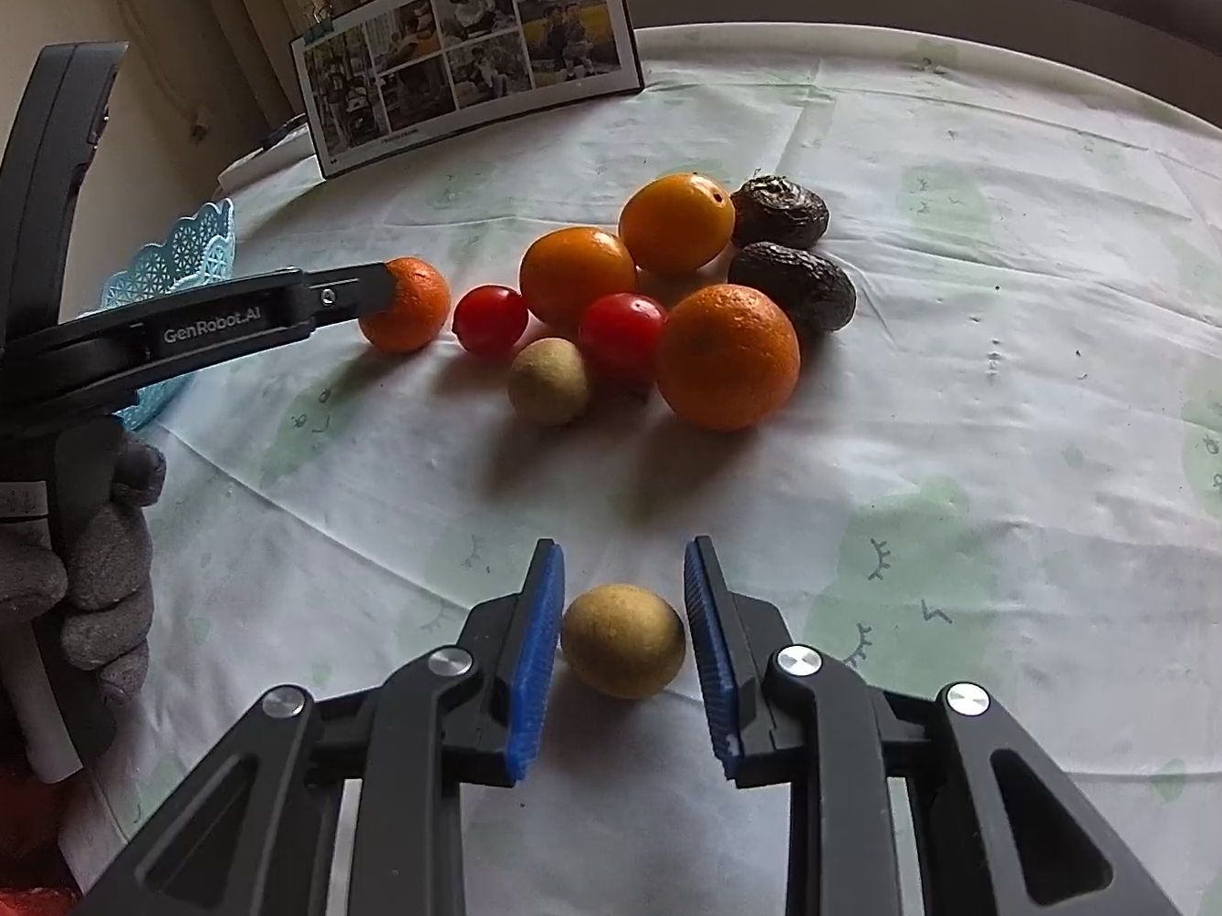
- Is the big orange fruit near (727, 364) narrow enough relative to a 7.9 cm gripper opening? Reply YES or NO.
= YES.
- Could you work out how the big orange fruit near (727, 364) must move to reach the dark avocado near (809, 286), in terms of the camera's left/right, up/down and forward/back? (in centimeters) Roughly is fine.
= 3 to the right; 2 up; 1 forward
